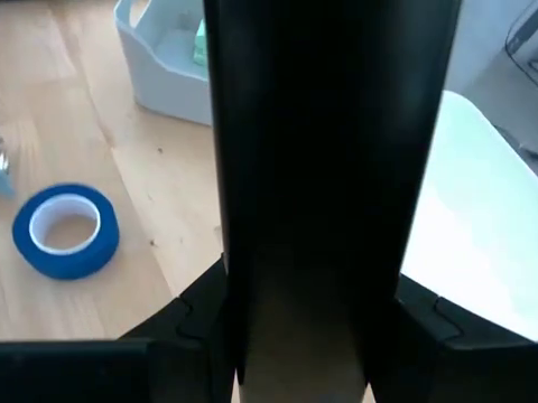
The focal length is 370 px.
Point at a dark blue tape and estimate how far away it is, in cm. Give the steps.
Pixel: (73, 266)
Opposite edges: (46, 190), (88, 275)
Size in the image = √((88 − 46)² + (275 − 190)²) = 95 px
Actual size ≈ 6.3 cm
Depth = focal length × actual size / size in the image = 370 × 6.3 / 95 = 24.5 cm
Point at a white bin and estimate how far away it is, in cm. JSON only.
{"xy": [170, 84], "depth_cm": 28.1}
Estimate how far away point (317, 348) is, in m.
0.077
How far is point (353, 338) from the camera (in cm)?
7.5
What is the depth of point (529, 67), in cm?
216.9
